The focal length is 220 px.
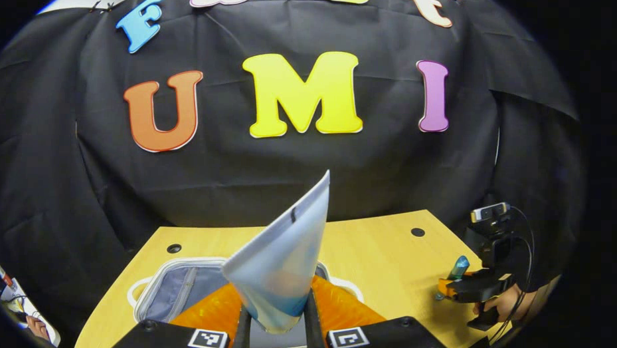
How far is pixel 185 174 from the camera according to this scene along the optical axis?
60.1 centimetres

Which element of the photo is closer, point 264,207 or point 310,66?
point 310,66

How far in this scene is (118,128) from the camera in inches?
20.24

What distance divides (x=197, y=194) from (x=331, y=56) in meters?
0.66

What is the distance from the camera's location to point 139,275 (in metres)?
0.38

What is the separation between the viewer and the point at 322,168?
2.075 feet

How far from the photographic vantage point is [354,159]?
2.079 feet

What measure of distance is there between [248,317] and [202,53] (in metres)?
0.73

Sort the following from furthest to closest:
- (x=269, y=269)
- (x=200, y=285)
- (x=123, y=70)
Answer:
(x=123, y=70)
(x=200, y=285)
(x=269, y=269)

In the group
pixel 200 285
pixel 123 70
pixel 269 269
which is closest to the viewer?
pixel 269 269

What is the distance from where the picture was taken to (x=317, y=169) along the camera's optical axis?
2.073 ft

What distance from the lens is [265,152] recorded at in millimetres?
605

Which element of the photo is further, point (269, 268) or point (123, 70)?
point (123, 70)

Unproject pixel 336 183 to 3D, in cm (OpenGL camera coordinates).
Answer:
(8.8, -3.2, -65.3)

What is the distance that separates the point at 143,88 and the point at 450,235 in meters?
1.19

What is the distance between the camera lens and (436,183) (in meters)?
0.70

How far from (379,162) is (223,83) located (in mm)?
552

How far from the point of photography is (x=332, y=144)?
0.61m

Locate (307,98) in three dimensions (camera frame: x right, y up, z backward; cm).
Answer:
(0.1, 24.5, -57.1)

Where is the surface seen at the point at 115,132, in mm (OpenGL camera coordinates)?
(-698, 195, -514)

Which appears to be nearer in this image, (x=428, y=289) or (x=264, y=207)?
(x=428, y=289)

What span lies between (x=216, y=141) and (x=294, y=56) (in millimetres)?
376

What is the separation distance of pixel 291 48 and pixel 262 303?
665 millimetres
